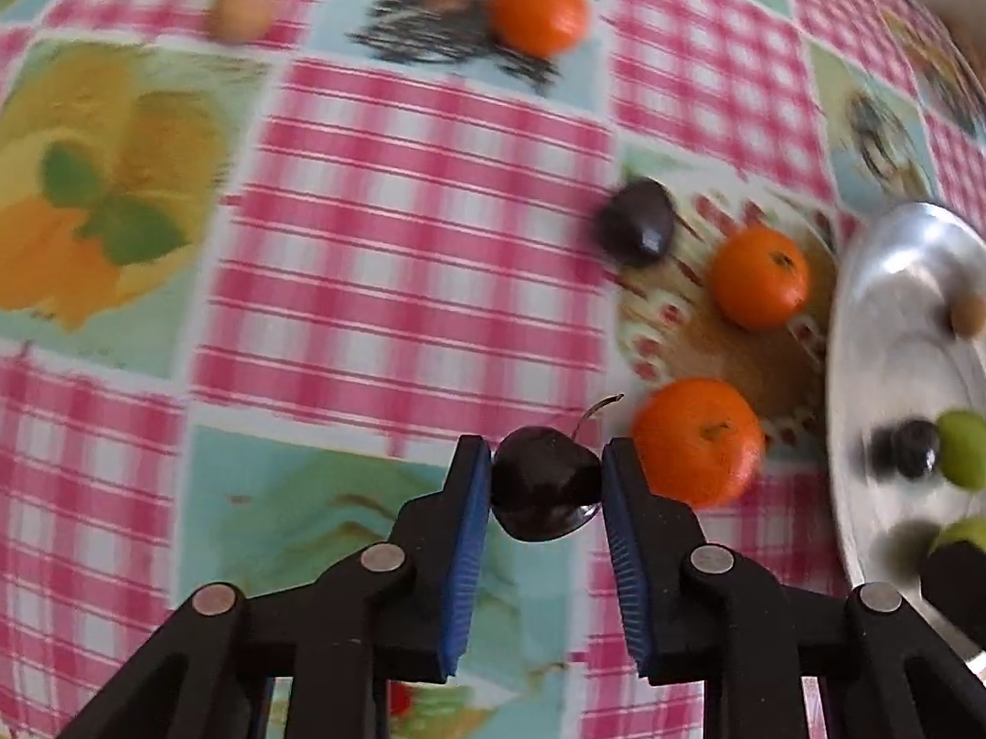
<question>Someone ordered these by distance from the lens, farthest first: the dark cherry @ (541, 479), then the dark fruit @ (633, 227). Is that correct or wrong?</question>
<answer>Wrong</answer>
<question>If both were identical tools, which would look smaller to this wrist camera, the dark cherry @ (541, 479) or the dark fruit @ (633, 227)?</question>
<answer>The dark fruit</answer>
